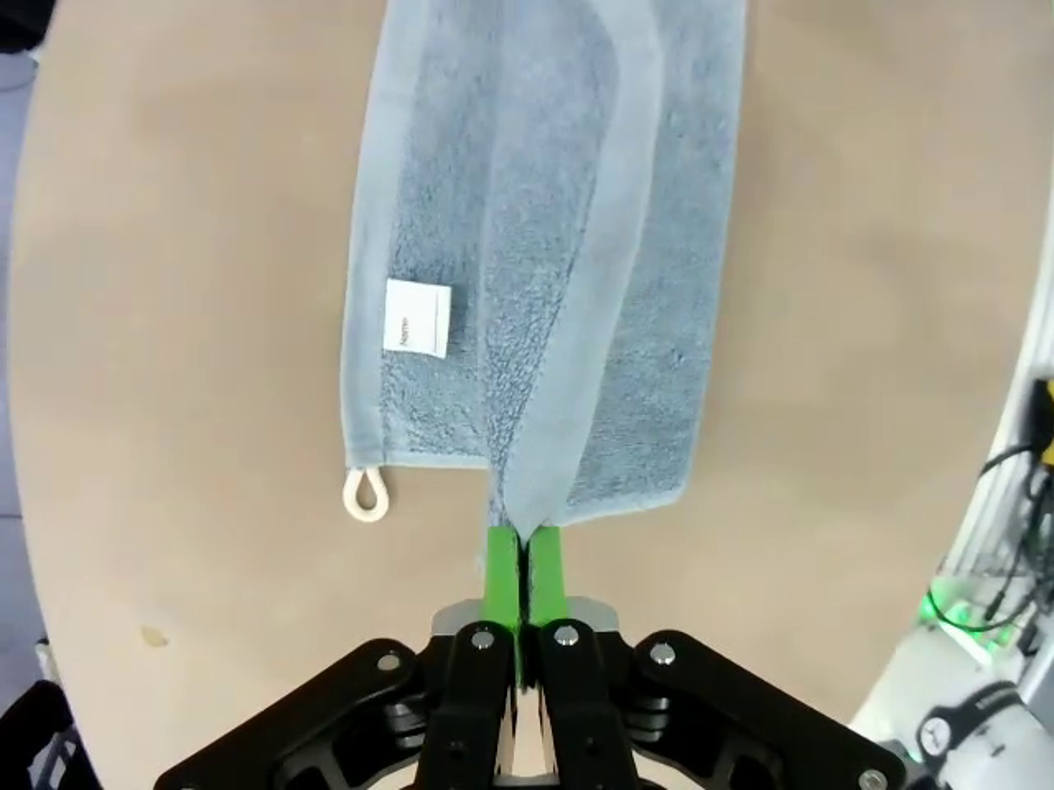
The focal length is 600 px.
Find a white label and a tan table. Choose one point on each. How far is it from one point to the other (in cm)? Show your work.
White label: at (419, 318), depth ~ 25.7 cm
Tan table: at (183, 329), depth ~ 25.6 cm
Difference in the image plane ~ 11.9 cm
Depth difference = 25.7 - 25.6 = 0.1 cm
Distance = sqrt(difference in the image plane**2 + depth difference**2) = sqrt(11.9**2 + 0.1**2) = 11.9 cm
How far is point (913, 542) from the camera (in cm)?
31.4
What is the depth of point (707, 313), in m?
0.266
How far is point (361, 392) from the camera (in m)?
0.267
